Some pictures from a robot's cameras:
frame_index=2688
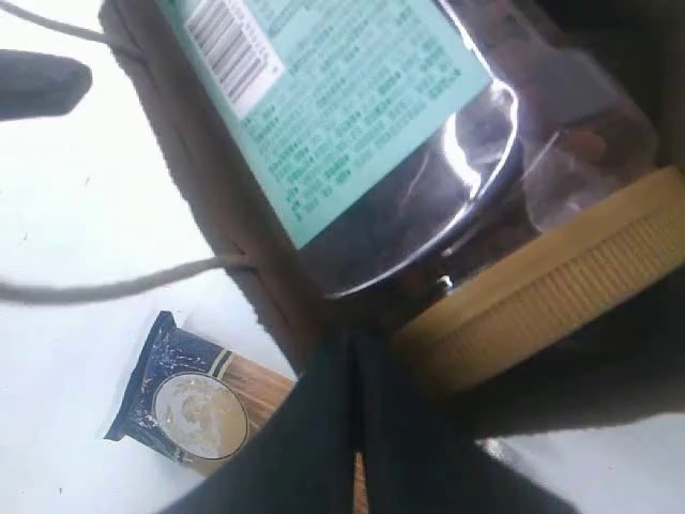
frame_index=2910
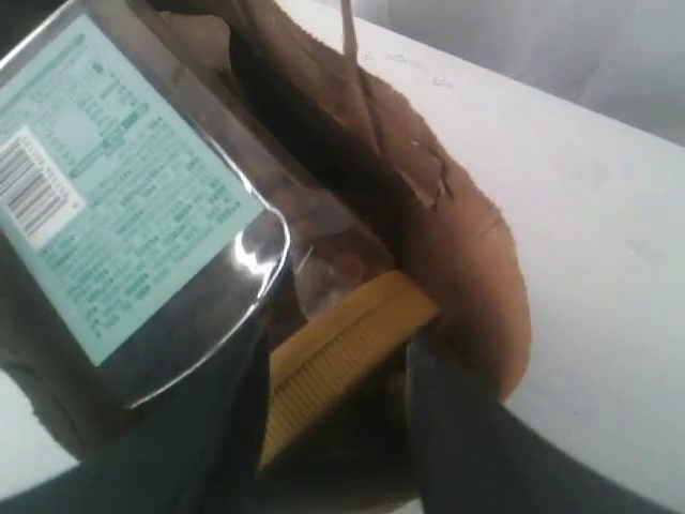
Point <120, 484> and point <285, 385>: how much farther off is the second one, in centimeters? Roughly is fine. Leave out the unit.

6

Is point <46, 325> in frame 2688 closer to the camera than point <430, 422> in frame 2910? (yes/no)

No

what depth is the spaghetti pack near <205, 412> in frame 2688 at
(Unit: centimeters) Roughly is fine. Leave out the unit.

35

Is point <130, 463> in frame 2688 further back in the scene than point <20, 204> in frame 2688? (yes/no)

No

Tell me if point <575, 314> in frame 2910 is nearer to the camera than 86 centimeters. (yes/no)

Yes

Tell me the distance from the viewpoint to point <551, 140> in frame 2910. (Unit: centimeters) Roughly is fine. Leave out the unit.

47

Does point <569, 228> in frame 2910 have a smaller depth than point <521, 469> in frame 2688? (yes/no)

No

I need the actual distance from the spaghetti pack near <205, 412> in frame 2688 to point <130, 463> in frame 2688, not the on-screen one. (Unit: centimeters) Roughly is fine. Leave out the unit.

9

